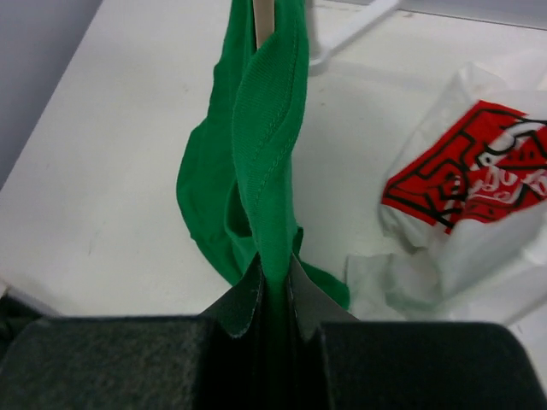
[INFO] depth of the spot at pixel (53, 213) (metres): 0.633
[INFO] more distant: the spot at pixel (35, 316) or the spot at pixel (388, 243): spot at pixel (35, 316)
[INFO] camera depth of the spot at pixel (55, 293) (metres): 0.588
